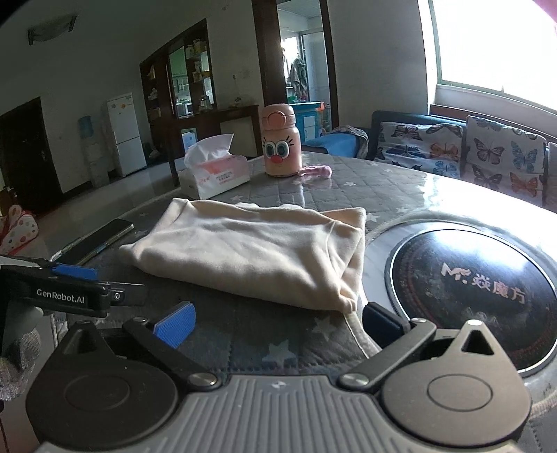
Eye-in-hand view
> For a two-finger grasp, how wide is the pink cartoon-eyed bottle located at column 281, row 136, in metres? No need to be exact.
About 0.08 m across.
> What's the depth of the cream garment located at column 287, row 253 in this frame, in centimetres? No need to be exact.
Close to 26 cm.
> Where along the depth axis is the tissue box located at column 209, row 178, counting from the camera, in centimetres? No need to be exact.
46 cm, roughly.
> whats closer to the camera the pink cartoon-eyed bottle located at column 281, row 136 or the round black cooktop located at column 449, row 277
The nearer one is the round black cooktop.
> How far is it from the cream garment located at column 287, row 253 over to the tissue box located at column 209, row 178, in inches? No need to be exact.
About 11 in, straight-line.
